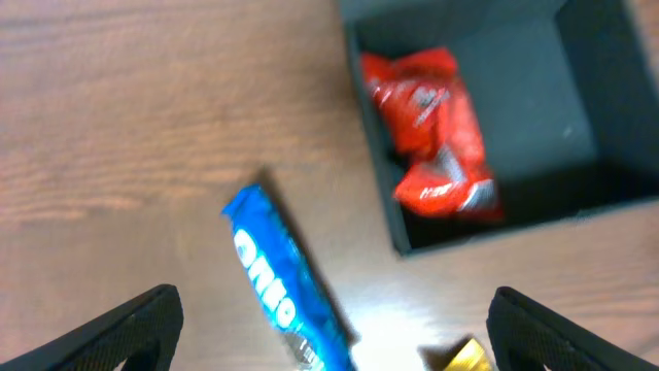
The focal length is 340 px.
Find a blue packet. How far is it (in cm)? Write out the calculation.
Location: (293, 302)
Opposite edges: (259, 301), (310, 272)
Size in pixels = √((310 - 259)² + (301 - 272)²) = 59 px
Physical size ≈ 4.8 cm
Distance = focal length × physical size / size in pixels = 340 × 4.8 / 59 = 27.7 cm
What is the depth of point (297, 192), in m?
0.321
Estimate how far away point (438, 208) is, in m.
0.255
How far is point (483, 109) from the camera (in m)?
0.310
